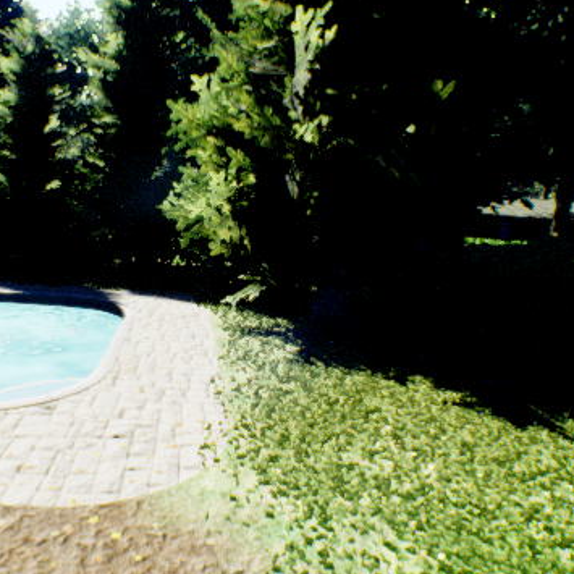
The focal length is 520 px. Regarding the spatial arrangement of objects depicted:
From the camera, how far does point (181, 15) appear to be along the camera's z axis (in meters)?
28.9

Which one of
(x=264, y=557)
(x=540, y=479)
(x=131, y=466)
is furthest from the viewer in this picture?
(x=540, y=479)

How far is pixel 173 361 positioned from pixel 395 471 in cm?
569

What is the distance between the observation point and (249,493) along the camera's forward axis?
6.95 meters

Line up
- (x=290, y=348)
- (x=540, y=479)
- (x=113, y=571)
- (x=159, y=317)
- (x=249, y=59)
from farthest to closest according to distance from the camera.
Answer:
1. (x=249, y=59)
2. (x=159, y=317)
3. (x=290, y=348)
4. (x=540, y=479)
5. (x=113, y=571)

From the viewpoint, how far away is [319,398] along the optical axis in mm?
10746

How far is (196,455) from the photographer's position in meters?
7.72

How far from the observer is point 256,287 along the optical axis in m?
18.1

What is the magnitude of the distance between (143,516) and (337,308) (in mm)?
12359

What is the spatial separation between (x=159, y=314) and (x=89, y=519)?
35.4 ft

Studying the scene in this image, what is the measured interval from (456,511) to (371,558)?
5.96 ft

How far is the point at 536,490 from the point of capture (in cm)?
821

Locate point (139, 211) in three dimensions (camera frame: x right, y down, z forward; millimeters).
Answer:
(-7256, -3710, 24204)

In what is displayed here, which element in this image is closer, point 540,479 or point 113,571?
point 113,571

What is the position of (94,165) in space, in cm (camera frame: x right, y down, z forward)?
(-934, -585, 2351)

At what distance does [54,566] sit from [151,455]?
2.51 m

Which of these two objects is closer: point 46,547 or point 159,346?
point 46,547

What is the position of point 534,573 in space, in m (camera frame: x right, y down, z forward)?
(2.56, 3.05, 6.21)

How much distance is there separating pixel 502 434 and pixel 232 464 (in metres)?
5.10

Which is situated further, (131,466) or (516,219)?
(516,219)

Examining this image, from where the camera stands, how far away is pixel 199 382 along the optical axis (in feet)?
35.2

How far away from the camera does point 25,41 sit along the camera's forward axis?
23.3m

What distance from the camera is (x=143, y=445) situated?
775cm
